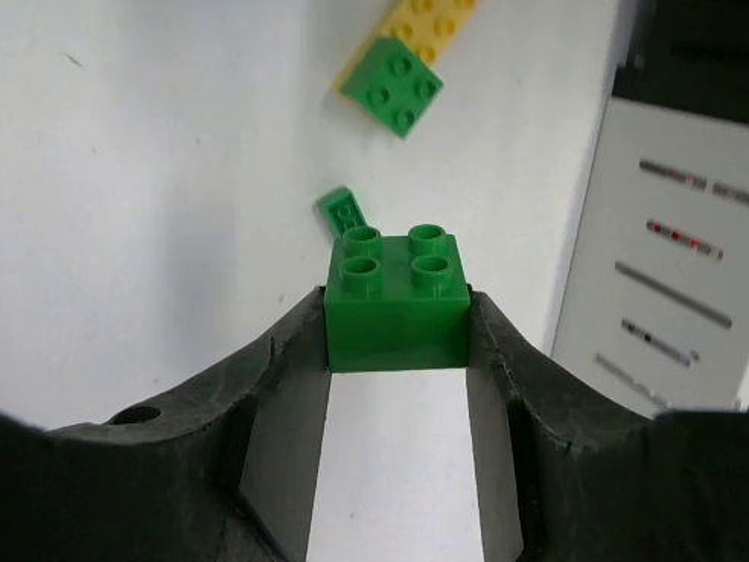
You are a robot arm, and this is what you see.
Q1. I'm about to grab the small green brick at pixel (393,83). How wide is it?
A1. 1.4 inches

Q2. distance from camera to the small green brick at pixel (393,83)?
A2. 10.2 inches

